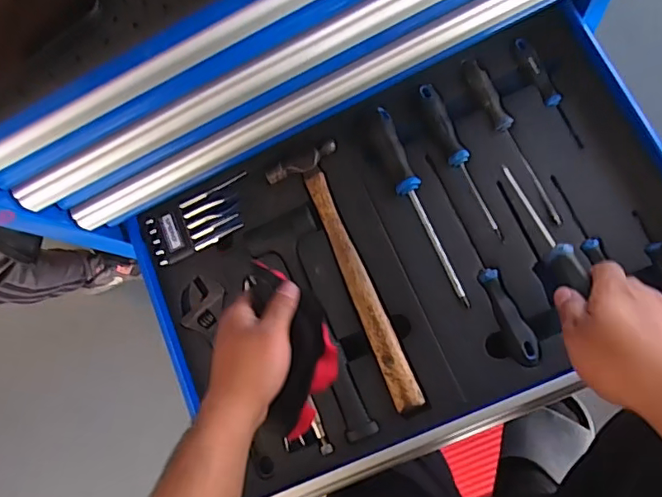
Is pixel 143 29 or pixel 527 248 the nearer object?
pixel 143 29

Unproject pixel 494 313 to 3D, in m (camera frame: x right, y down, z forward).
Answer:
(0.178, 0.071, 0.568)

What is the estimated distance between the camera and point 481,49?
63.0 centimetres

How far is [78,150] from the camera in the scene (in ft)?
1.629

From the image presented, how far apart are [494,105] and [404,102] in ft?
0.349

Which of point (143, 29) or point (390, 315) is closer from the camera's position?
point (143, 29)

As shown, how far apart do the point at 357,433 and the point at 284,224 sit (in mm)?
260

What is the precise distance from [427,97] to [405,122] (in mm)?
39

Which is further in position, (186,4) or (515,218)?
(515,218)

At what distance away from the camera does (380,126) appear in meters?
0.637

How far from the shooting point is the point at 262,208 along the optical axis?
654 millimetres

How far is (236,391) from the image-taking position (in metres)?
0.407

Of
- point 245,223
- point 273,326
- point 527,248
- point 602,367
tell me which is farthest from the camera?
point 245,223

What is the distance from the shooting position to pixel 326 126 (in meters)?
0.650

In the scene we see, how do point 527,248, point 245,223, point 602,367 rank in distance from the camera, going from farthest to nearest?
point 245,223
point 527,248
point 602,367

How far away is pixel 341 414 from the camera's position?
23.14 inches

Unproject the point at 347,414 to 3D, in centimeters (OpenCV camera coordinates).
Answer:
(1.8, 18.7, 58.5)

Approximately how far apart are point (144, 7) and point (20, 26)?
0.302 ft

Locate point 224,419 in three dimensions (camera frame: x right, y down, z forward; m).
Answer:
(-0.081, 0.131, 0.397)

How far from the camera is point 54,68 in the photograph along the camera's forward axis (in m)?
0.359

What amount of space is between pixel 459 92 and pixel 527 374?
0.334 meters

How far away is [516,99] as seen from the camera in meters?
0.609

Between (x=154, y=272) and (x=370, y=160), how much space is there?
30.9cm
